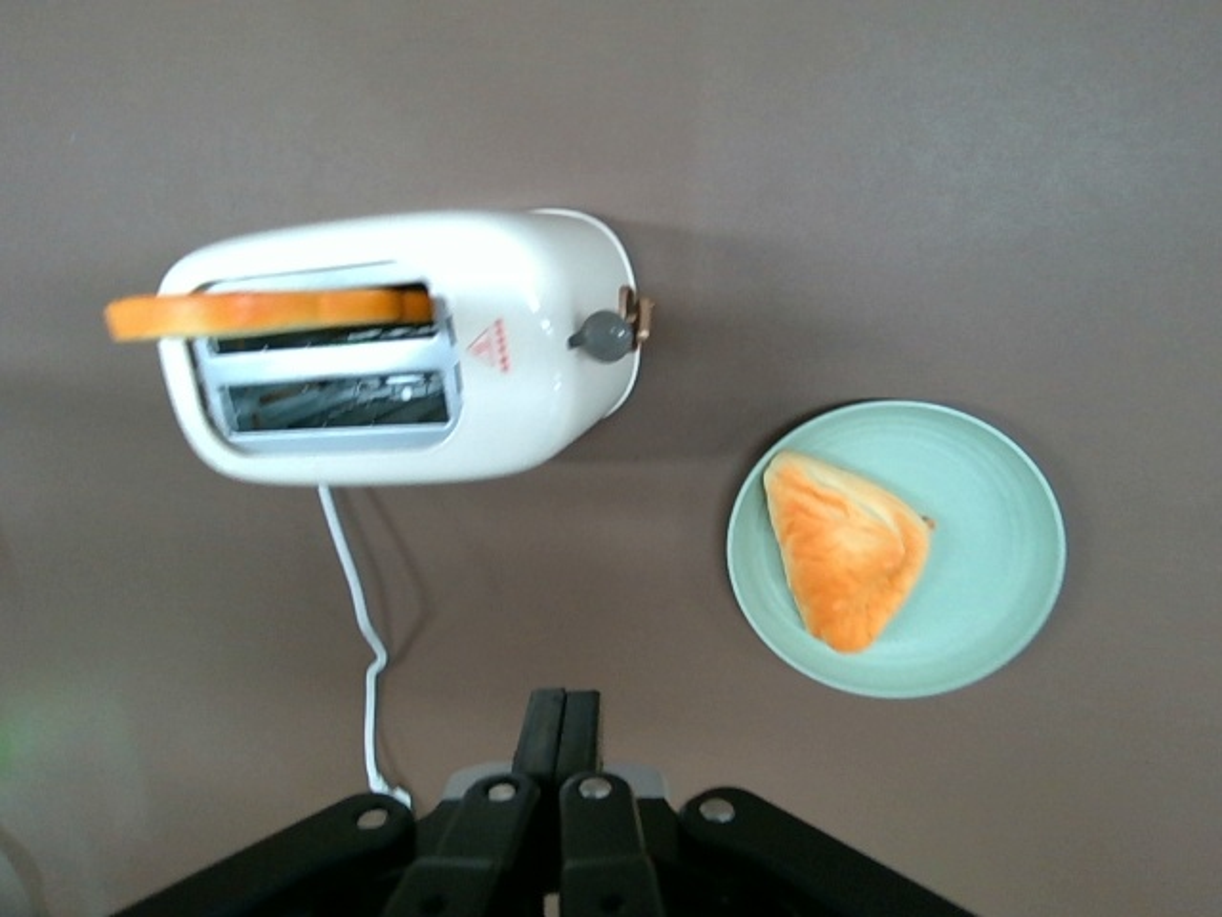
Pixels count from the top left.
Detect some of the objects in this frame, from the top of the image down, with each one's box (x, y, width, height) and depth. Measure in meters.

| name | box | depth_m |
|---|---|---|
| white toaster | [158, 210, 493, 275] | 0.330 |
| bread slice | [105, 288, 328, 54] | 0.288 |
| light green plate | [727, 401, 338, 296] | 0.461 |
| bread slice | [764, 451, 168, 202] | 0.435 |

